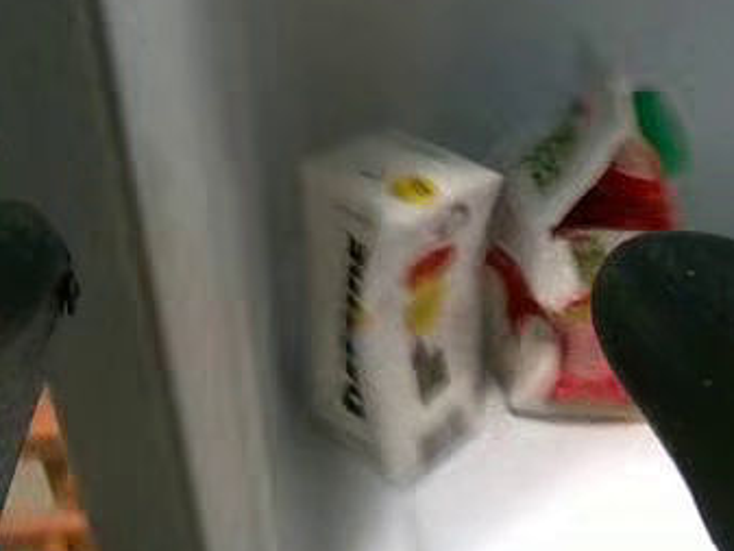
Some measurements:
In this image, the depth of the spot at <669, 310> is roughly 9.2 cm.
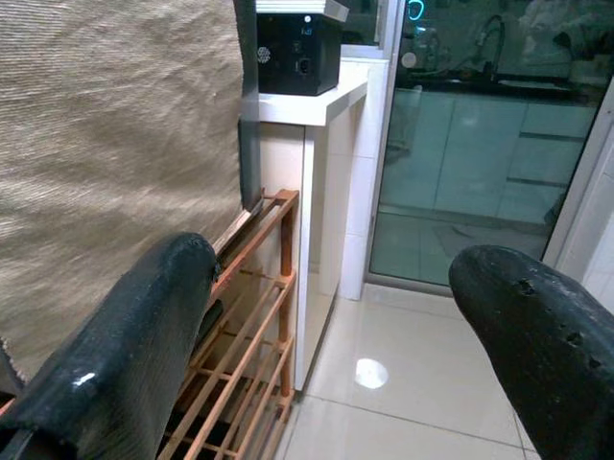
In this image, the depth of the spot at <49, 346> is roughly 25.1 cm.
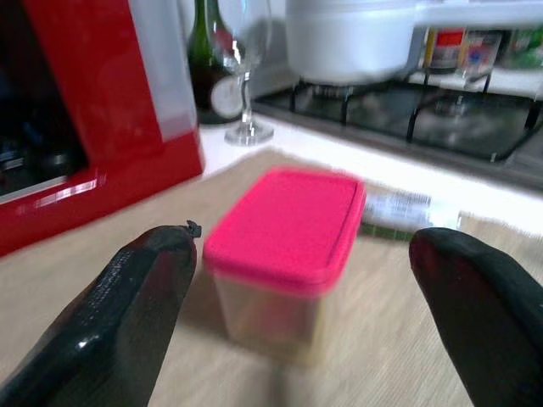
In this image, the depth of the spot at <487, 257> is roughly 7.3 cm.
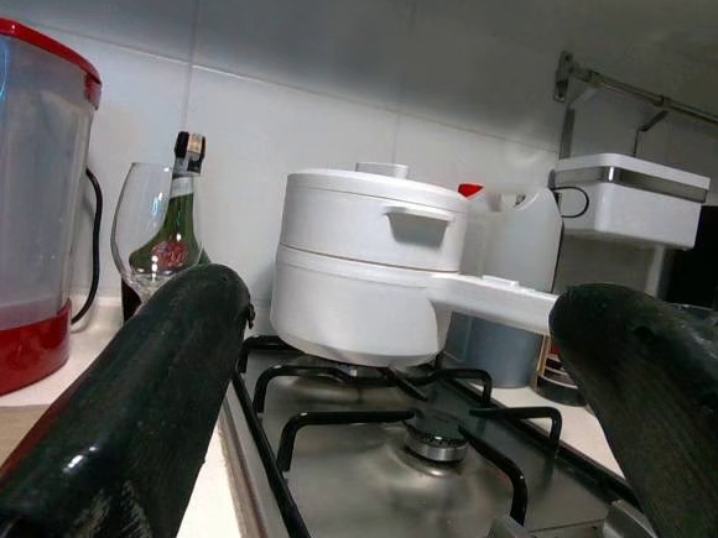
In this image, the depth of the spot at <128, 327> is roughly 7.0 cm.
